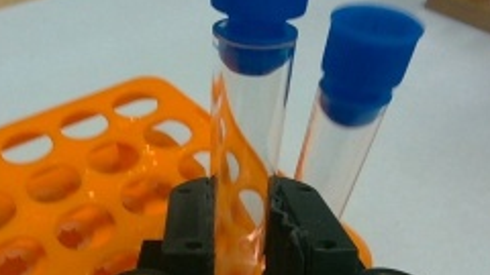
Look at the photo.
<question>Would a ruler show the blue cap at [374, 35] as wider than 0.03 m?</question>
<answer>no</answer>
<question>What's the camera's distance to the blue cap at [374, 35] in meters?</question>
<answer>0.077 m</answer>
